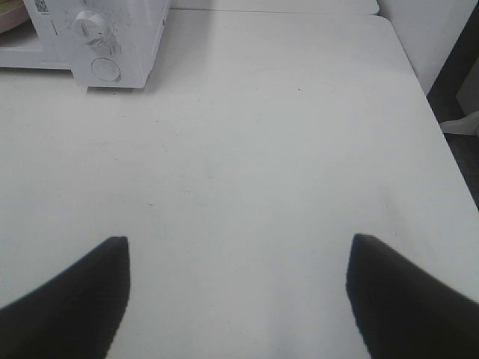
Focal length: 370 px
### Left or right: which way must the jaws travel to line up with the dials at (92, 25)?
Left.

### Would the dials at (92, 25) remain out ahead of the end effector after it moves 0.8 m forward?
No.

